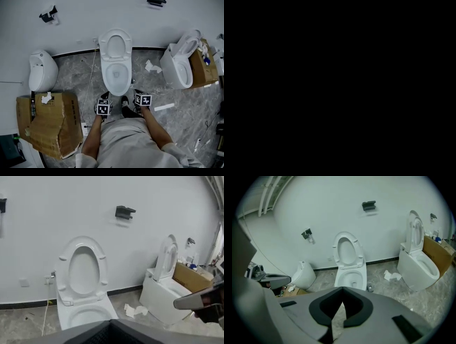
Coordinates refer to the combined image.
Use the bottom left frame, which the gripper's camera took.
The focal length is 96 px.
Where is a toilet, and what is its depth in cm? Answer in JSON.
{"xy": [80, 298], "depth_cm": 63.9}
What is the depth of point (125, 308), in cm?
116.2
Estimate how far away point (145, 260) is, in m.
1.283
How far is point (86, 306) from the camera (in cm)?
65.4
